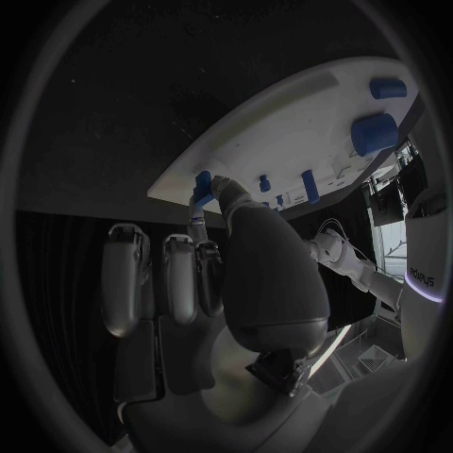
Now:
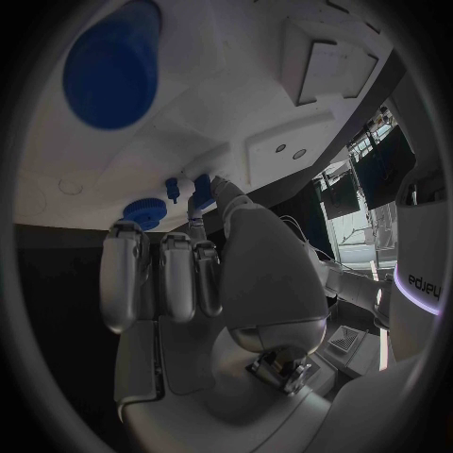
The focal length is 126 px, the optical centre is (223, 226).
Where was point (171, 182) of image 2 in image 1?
[280, 197]
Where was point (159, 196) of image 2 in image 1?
[269, 202]
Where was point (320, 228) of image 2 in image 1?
[365, 235]
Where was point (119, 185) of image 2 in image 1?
[261, 196]
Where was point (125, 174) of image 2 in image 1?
[267, 193]
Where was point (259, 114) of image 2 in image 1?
[322, 175]
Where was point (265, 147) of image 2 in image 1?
[322, 184]
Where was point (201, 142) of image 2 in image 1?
[299, 184]
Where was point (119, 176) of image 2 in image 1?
[265, 193]
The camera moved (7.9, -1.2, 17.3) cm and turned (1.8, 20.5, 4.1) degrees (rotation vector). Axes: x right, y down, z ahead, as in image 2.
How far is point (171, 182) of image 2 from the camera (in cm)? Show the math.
In image 1: (280, 197)
Lens distortion: too large to triangulate
Estimated depth: about 12.5 cm
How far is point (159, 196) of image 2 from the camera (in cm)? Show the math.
In image 1: (269, 202)
Lens distortion: too large to triangulate
Estimated depth: about 14.6 cm
